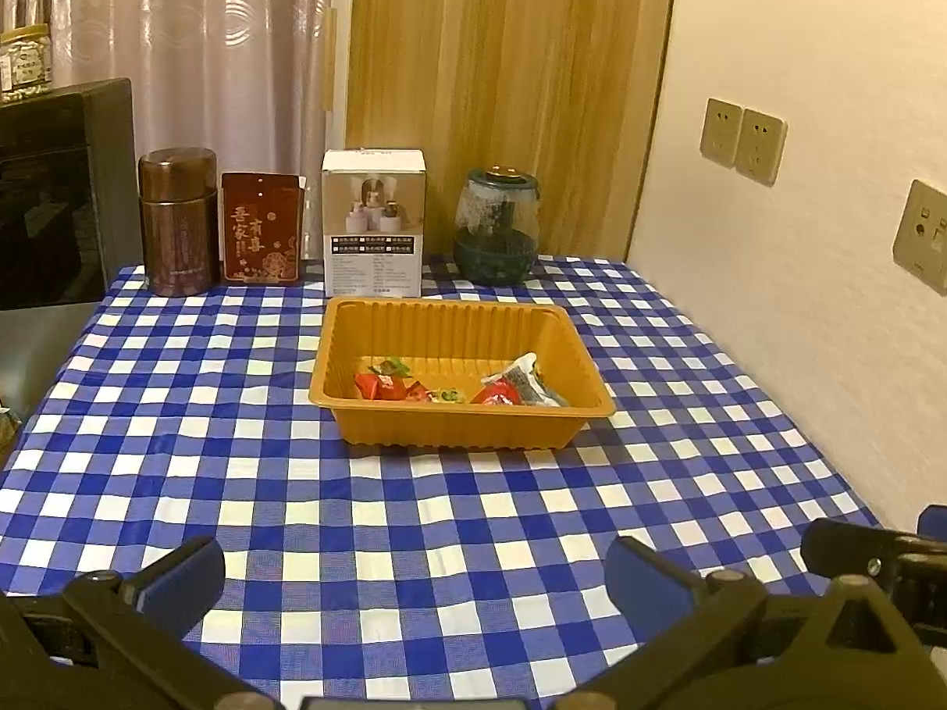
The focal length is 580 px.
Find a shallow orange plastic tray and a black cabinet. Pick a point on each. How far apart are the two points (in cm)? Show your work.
Shallow orange plastic tray: pixel (462, 424), depth ≈ 51.5 cm
Black cabinet: pixel (40, 193), depth ≈ 79.0 cm
Offset across the image ≈ 76.7 cm
Depth offset = 79.0 - 51.5 = 27.5 cm
Distance = sqrt(offset across the image^2 + depth offset^2) = sqrt(76.7^2 + 27.5^2) = 81.5 cm
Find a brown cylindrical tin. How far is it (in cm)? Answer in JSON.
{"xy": [179, 221], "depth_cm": 70.2}
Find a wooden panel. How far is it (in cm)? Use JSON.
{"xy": [500, 37], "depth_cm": 73.2}
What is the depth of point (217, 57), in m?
1.36
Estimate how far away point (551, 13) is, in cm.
71.6
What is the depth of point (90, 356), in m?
0.62
